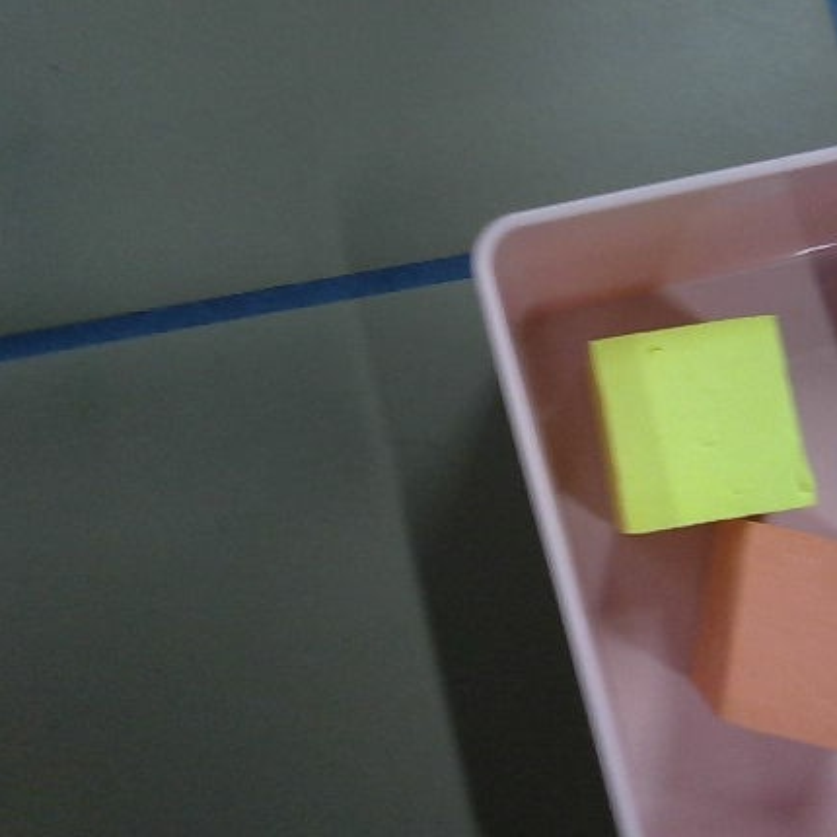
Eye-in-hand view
**Question:** Which side edge of the image, right or left, would the yellow-green block at <695, 398> reach first if pushed sideways along the shortest route out?
**Answer:** right

**Question:** If you covered the half of the photo that doesn't show the yellow-green block at <695, 398>, which half would stay visible, left or right?
**Answer:** right

